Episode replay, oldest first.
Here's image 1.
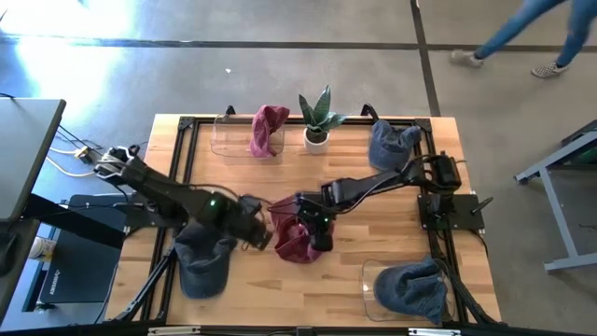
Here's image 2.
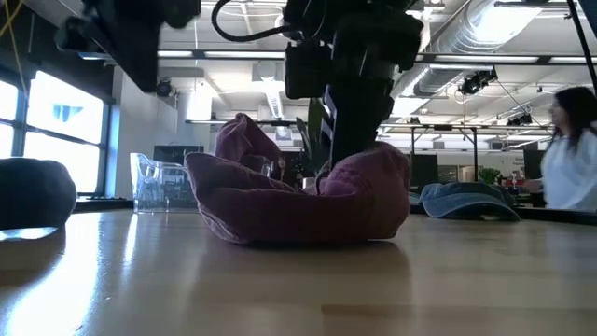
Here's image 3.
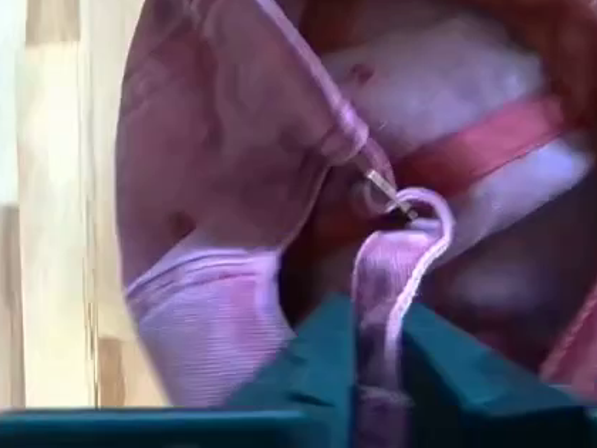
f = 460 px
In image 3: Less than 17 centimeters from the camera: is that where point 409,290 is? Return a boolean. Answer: True
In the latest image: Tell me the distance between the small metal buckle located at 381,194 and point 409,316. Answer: 3.9 centimeters
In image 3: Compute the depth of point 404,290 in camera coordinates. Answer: 9.7 centimeters
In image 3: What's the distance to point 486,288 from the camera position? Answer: 13.7 centimeters
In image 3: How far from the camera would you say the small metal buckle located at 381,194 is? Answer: 11.6 centimeters
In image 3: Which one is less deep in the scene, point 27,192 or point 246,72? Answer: Point 246,72
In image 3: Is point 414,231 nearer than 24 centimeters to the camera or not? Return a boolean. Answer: True
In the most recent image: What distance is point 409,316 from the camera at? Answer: 8.8 centimeters
